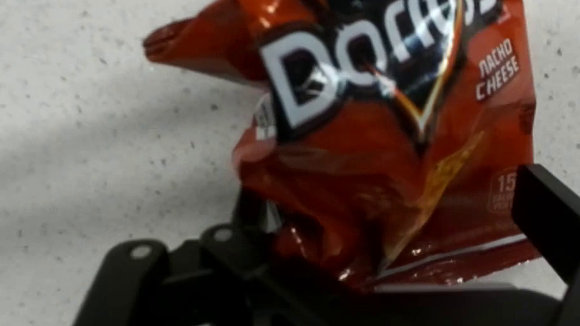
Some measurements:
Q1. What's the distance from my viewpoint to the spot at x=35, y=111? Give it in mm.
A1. 178

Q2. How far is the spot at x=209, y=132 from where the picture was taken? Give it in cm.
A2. 18.4

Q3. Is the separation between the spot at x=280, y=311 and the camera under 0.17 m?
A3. Yep.

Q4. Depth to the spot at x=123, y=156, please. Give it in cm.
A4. 18.6

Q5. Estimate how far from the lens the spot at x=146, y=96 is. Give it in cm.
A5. 17.8

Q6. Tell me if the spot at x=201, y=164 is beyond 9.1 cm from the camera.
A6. Yep.

